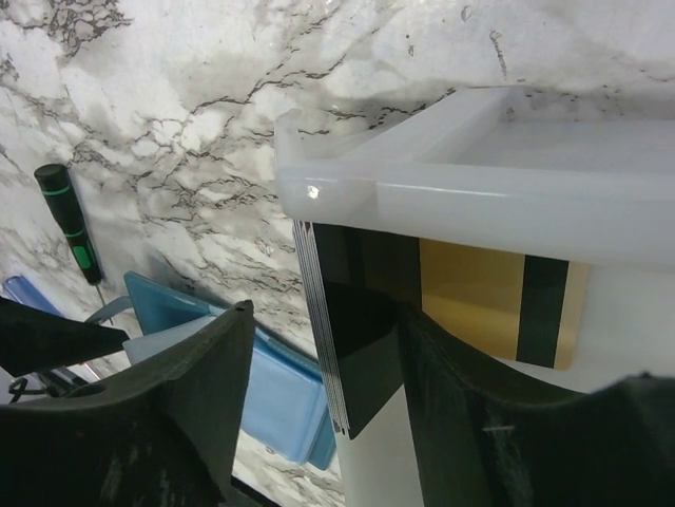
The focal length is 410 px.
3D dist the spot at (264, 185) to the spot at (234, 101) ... 1.5 inches
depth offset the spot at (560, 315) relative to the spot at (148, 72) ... -2.1 inches
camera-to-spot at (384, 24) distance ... 5.0 inches
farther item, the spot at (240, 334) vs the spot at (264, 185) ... the spot at (264, 185)
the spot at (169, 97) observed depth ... 7.5 inches
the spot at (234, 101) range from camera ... 6.8 inches
